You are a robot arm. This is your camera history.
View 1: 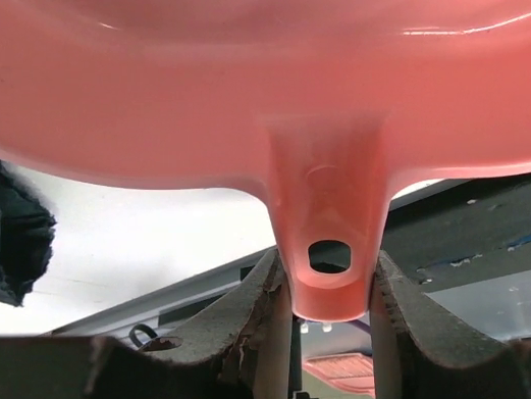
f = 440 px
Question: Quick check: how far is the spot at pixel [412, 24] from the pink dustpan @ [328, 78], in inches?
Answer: I'd say 0.9 in.

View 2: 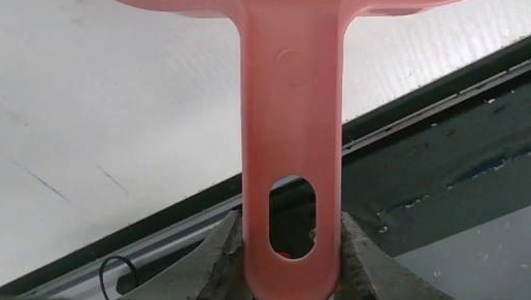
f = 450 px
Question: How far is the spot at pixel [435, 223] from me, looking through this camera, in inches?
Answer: Around 14.4 in.

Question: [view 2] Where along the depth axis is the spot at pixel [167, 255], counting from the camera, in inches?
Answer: Its depth is about 14.6 in.

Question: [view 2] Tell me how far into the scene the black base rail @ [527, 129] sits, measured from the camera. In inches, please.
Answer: Close to 12.1 in.

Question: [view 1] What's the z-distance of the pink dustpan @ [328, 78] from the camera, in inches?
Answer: Maybe 3.9 in.

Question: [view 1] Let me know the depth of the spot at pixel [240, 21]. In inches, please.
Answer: 3.8 in or so.

